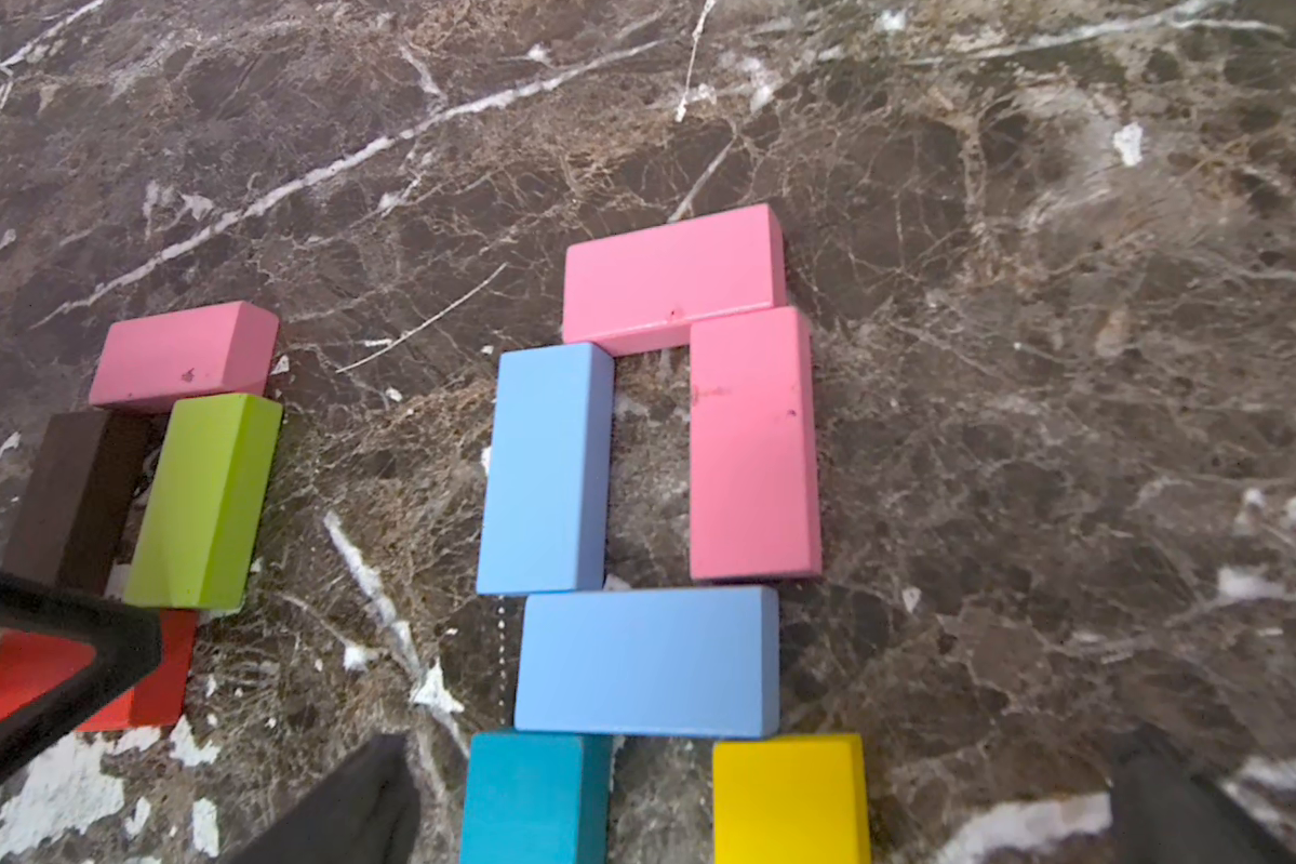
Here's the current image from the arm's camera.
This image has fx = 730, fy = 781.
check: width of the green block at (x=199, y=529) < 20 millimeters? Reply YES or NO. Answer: NO
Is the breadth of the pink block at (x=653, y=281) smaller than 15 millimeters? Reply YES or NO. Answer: NO
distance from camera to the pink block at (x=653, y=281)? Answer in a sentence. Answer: It's roughly 197 millimeters from the lens.
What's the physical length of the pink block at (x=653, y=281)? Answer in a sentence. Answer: I'd guess 63 millimeters.
